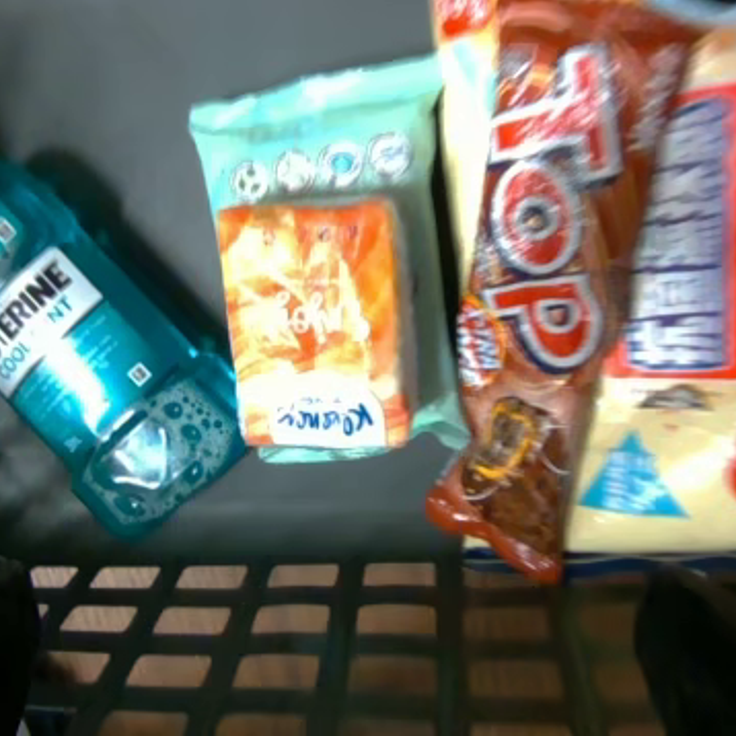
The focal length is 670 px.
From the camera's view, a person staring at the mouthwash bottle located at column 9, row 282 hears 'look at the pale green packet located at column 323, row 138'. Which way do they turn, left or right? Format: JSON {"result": "right"}
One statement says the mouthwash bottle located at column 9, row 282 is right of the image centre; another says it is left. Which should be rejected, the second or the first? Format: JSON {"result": "the first"}
